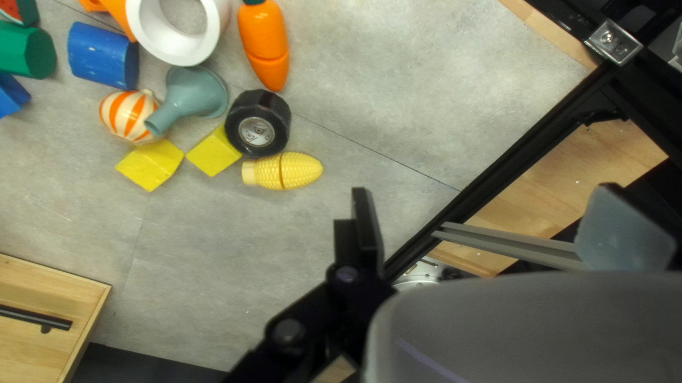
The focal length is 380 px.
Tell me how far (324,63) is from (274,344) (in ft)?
0.892

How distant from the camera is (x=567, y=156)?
376mm

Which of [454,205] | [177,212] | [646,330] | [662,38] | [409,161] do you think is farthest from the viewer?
[177,212]

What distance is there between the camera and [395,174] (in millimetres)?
403

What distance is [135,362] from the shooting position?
70.7cm

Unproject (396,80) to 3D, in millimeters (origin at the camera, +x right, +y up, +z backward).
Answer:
(50, 99, -330)

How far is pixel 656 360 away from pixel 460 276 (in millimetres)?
466

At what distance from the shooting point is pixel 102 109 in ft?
1.016

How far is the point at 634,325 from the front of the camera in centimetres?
7.0

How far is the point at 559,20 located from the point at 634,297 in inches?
11.44

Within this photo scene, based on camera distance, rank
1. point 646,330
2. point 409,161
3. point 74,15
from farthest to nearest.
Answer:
1. point 409,161
2. point 74,15
3. point 646,330

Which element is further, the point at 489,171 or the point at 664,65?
the point at 489,171

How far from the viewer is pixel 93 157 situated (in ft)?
1.300

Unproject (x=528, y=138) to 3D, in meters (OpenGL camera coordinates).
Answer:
(0.177, 0.053, -0.357)

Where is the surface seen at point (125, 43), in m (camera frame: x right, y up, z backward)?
(-0.162, 0.116, -0.292)

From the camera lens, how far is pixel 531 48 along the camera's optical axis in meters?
0.308

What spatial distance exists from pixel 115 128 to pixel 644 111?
16.19 inches

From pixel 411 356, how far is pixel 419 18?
0.932 ft

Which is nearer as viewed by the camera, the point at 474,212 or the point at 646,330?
the point at 646,330

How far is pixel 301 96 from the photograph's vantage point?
1.125 ft

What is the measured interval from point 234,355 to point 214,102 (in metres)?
0.547

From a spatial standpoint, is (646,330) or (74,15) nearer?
(646,330)

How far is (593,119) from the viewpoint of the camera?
32.1cm
